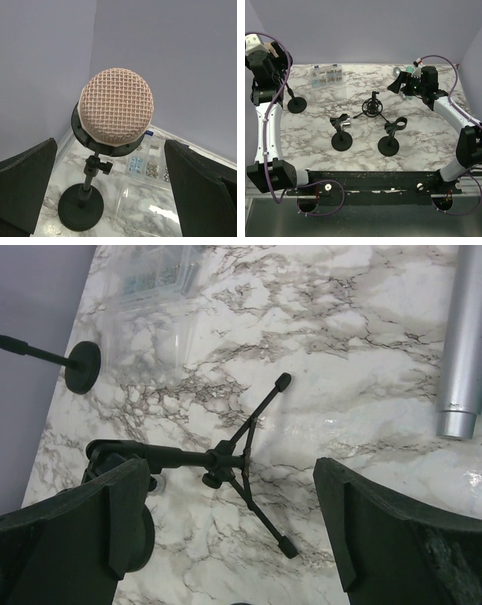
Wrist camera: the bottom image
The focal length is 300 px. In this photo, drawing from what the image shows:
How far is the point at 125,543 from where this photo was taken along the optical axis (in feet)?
0.390

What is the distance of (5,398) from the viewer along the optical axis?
0.631 meters

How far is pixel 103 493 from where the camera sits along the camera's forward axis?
0.100m

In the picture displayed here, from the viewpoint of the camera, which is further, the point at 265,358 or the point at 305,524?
the point at 265,358

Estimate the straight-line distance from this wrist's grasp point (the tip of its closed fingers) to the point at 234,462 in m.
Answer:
0.170

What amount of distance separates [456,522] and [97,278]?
745mm

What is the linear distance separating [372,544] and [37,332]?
782 mm

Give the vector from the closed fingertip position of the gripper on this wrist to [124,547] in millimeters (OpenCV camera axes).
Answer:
(-42, 29, -31)

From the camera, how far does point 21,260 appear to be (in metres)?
0.597

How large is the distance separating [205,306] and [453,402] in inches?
13.43

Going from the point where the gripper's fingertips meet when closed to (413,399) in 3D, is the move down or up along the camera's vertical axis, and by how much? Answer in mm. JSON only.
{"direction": "up", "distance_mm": 45}

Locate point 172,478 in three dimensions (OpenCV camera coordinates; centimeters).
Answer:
(-10.2, 7.5, 42.4)

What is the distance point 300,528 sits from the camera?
312mm

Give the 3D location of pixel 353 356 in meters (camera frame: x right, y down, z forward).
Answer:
(0.115, -0.074, 0.307)

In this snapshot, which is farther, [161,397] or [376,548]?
[161,397]

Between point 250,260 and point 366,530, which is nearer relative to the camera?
point 366,530

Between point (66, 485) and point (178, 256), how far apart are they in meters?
0.473

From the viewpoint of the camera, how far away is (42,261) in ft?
2.041

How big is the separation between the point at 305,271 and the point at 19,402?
26.06 inches

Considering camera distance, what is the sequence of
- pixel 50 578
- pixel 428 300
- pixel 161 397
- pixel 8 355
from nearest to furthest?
pixel 50 578 < pixel 428 300 < pixel 161 397 < pixel 8 355

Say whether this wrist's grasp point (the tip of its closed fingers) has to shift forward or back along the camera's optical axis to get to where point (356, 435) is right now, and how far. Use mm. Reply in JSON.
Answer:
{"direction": "forward", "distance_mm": 146}

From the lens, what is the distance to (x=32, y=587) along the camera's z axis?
0.068 metres

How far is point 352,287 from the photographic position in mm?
318

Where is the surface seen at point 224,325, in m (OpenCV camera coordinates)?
(-0.025, -0.141, 0.410)

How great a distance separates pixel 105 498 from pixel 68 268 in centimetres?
76.2

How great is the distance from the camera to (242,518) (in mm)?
352

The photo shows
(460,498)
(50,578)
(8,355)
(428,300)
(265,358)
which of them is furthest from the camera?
(8,355)
